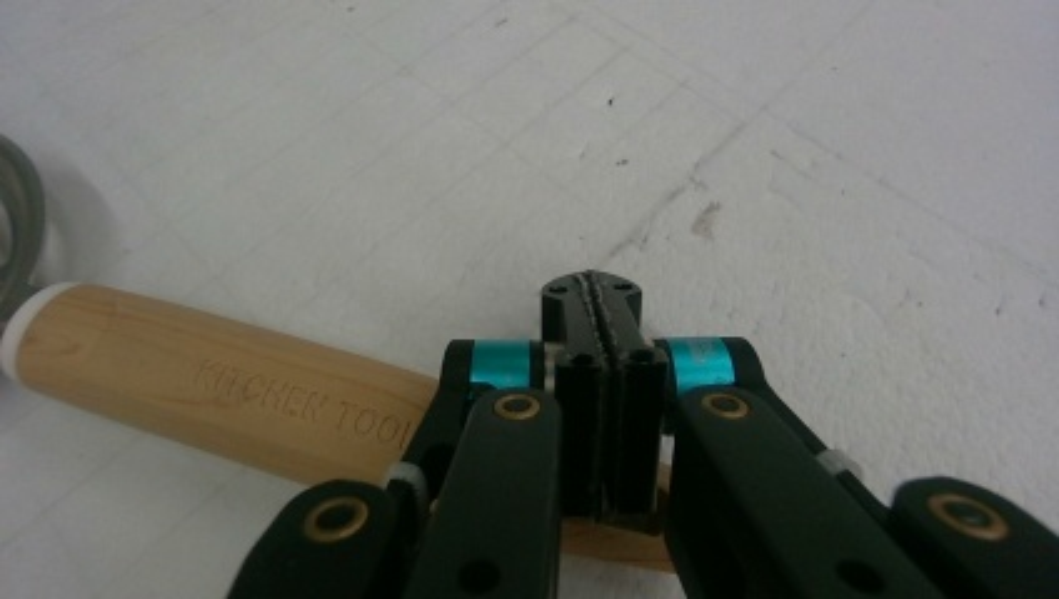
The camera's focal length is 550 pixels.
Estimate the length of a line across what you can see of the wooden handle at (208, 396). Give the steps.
True size ≈ 2.3 cm
Endpoints: (195, 444), (231, 322)
Size in pixels = √((231 - 195)² + (444 - 322)²) = 127 px
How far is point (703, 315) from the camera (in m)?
0.12
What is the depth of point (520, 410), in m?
0.07
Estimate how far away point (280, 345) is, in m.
0.10
